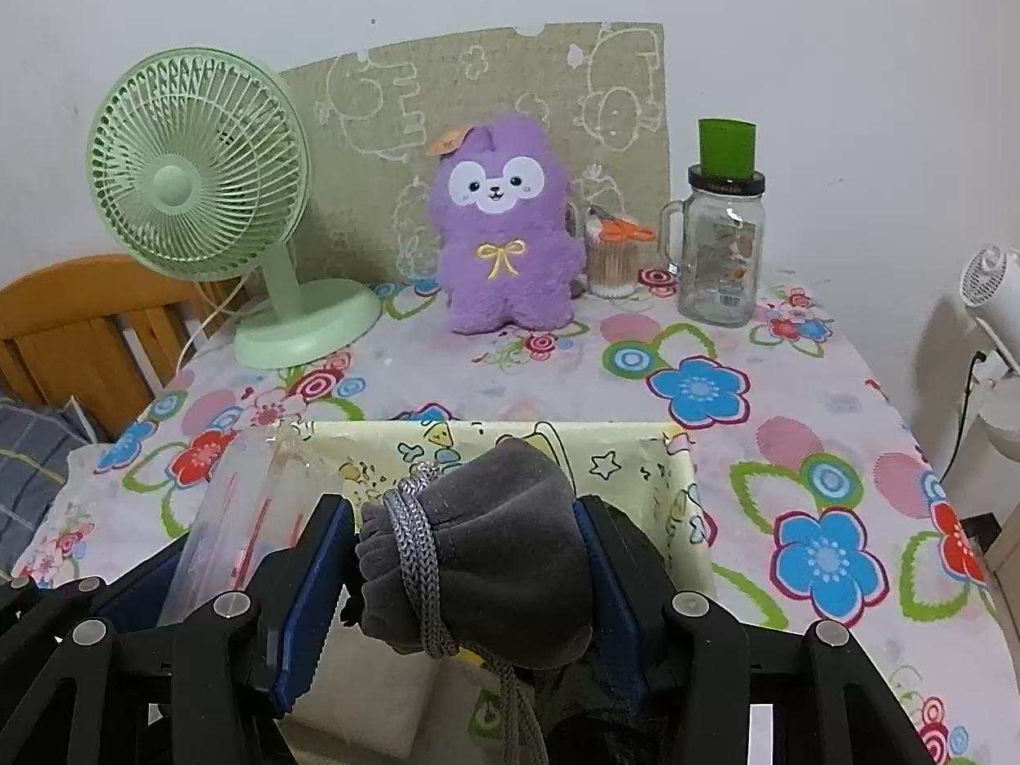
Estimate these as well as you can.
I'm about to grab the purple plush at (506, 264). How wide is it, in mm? It measures about 118 millimeters.
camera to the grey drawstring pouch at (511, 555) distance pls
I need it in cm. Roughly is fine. Close to 10 centimeters.
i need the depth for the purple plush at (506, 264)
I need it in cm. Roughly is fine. Somewhere near 44 centimeters.
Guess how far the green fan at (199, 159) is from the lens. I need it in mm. The green fan at (199, 159) sits about 325 millimeters away.
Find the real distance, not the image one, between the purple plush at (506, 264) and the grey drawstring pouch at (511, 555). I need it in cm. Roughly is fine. approx 37 centimeters
